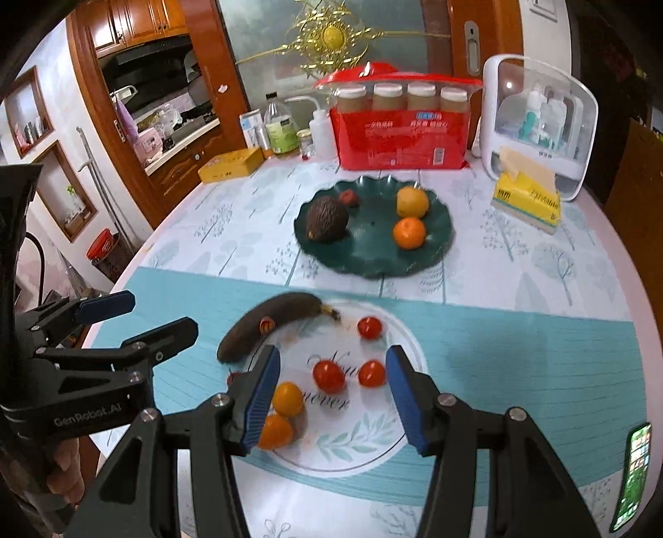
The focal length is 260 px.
**Question:** Can you tell how far pixel (491, 110) is from the camera?
A. 32.9 cm B. 8.1 cm C. 66.1 cm D. 16.4 cm
**Answer:** A. 32.9 cm

**Question:** What's the depth to pixel (126, 256)?
A. 204.4 cm B. 111.3 cm
**Answer:** B. 111.3 cm

**Question:** How much is the distance from pixel (432, 326) to pixel (393, 225)?
A. 17.5 cm B. 29.4 cm C. 10.4 cm D. 6.2 cm
**Answer:** A. 17.5 cm

**Question:** Does pixel (250, 207) lie beyond 20 cm of the camera?
A. No B. Yes
**Answer:** B. Yes

**Question:** Is distance camera to pixel (465, 186) smaller than 99 cm?
A. Yes B. No
**Answer:** A. Yes

**Question:** Tell me: pixel (393, 225) or pixel (432, 326), which is nearer the camera?
A. pixel (432, 326) B. pixel (393, 225)
**Answer:** A. pixel (432, 326)

**Question:** Can you tell how far pixel (399, 255) is from the camera?
A. 22.1 cm B. 51.1 cm C. 33.6 cm
**Answer:** C. 33.6 cm

**Question:** I want to know how far pixel (465, 186) is from pixel (491, 110).
A. 17.8 cm B. 26.5 cm C. 39.3 cm
**Answer:** A. 17.8 cm

